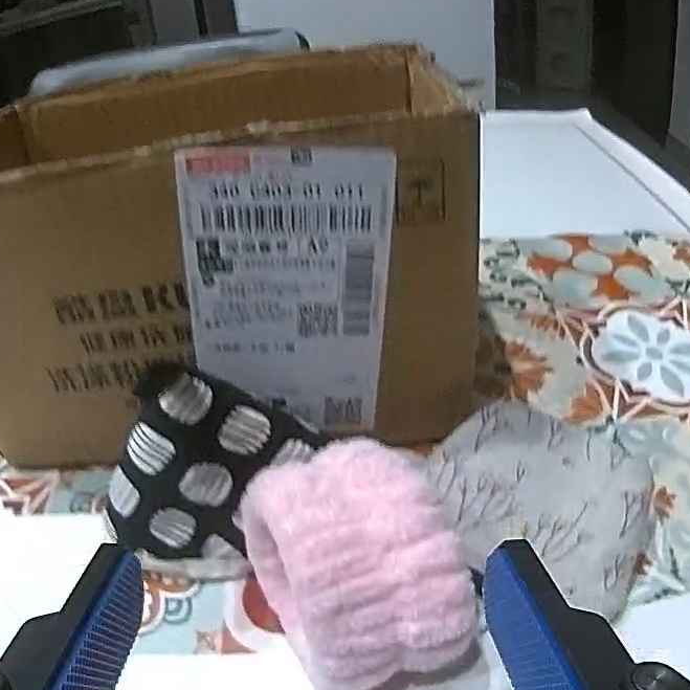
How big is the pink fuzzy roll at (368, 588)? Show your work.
Actual size ≈ 7.2 cm
Edges: (316, 453), (401, 673)
Size in pixels = √((401 - 316)² + (673 - 453)²) = 236 px
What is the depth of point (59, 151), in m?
0.34
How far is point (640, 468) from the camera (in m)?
0.23
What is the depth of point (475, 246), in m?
0.23
